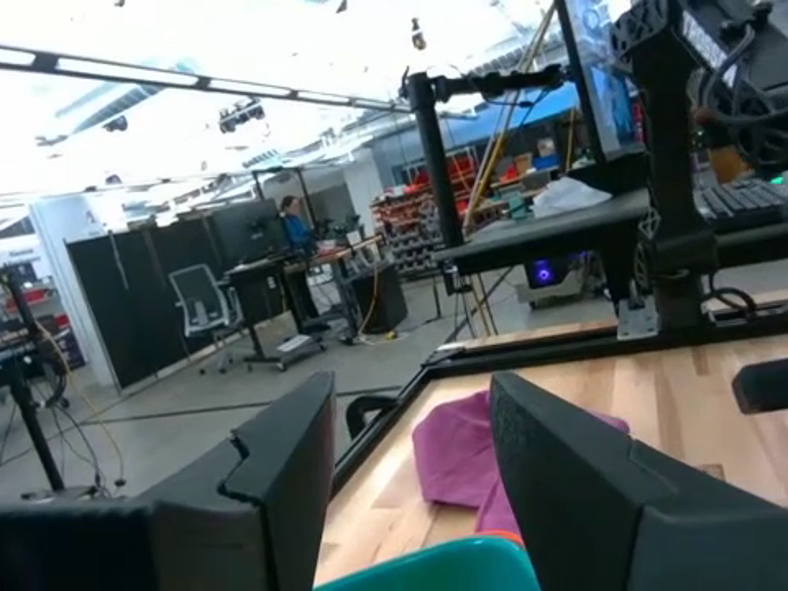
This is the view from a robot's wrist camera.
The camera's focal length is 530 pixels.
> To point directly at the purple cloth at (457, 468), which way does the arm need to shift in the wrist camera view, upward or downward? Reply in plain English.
Down in the wrist-cam view.
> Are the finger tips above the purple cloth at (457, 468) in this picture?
Yes.
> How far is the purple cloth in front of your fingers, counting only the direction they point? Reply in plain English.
Approximately 33.9 cm.
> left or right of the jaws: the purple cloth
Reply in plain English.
Right, I think.
